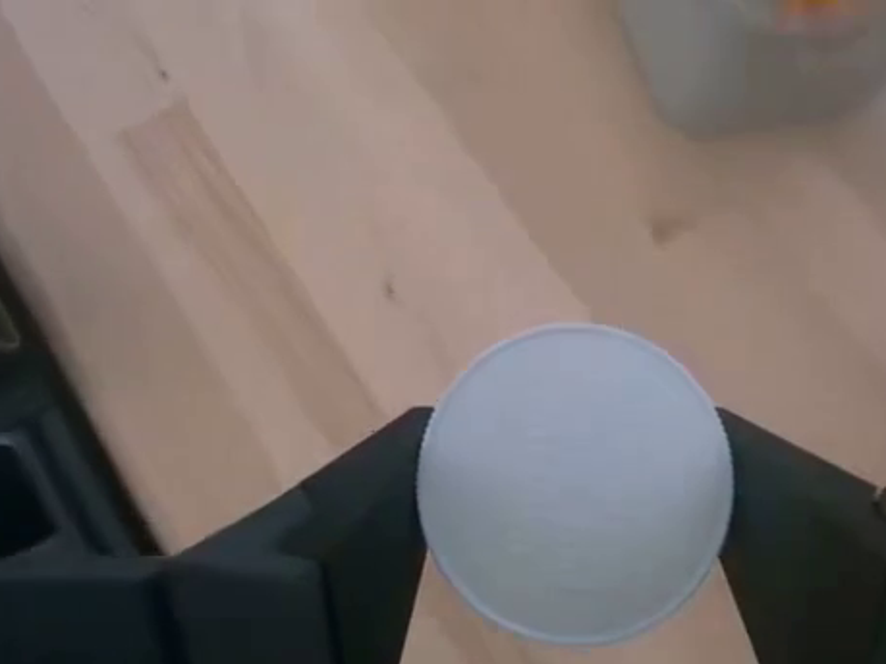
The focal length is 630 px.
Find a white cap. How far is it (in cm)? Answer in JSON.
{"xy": [578, 473], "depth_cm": 9.0}
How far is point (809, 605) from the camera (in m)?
0.071
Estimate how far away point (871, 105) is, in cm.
32.1
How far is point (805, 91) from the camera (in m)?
0.286
